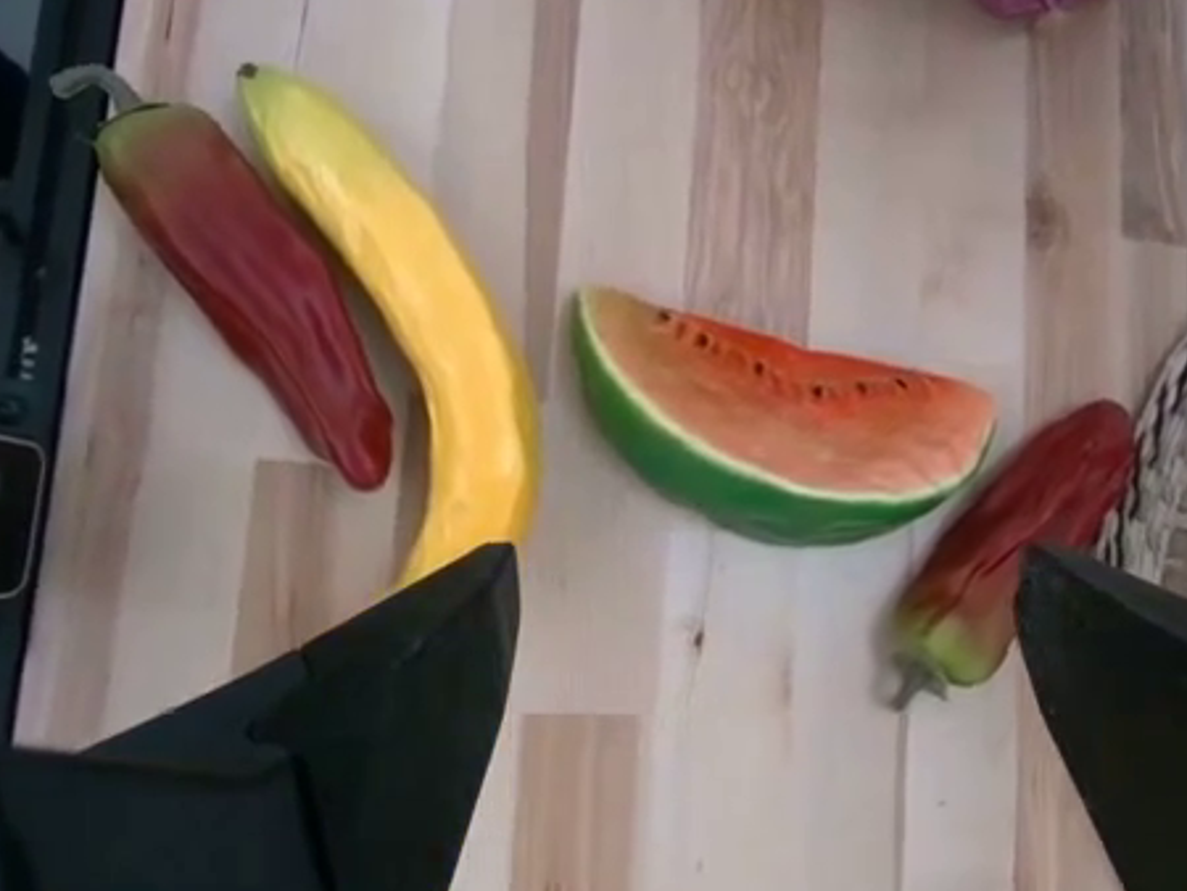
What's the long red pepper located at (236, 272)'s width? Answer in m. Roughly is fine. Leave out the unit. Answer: 0.04
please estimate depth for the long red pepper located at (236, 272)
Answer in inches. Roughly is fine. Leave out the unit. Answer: 10
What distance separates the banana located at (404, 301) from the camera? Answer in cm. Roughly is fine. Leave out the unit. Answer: 25
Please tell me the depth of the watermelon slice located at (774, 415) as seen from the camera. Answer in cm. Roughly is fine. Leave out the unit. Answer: 27
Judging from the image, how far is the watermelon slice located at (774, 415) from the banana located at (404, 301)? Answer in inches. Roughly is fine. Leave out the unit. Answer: 5
